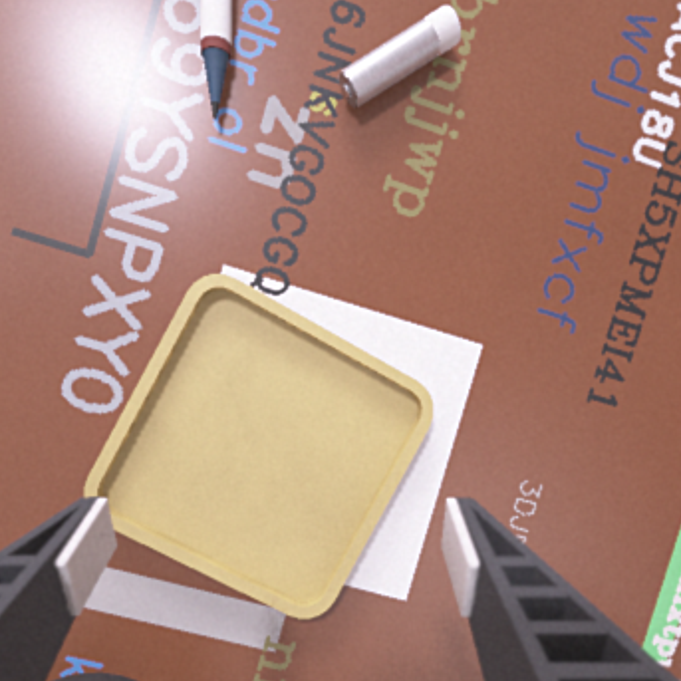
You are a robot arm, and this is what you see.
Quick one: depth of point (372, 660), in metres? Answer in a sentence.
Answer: In camera coordinates, point (372, 660) has a depth of 0.226 metres.
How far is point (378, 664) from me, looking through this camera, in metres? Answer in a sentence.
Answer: The estimated depth of point (378, 664) from the camera is 0.226 metres.
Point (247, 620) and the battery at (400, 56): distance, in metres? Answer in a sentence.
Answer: Point (247, 620) and the battery at (400, 56) are 0.240 metres apart.
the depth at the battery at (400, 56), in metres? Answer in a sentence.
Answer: Along the camera's viewing axis, the battery at (400, 56) is 0.232 metres out.
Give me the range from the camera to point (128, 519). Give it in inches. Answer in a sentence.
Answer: Relative to the camera, point (128, 519) sits at a depth of 8.3 inches.
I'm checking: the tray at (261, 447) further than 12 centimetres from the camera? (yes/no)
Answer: yes
